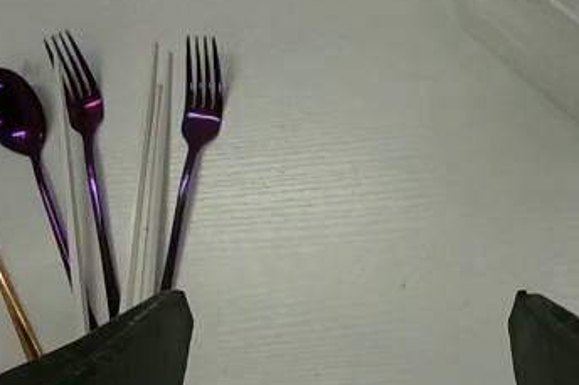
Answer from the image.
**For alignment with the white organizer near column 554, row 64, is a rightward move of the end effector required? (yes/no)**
yes

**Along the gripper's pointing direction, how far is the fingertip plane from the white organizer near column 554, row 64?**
0.154 meters

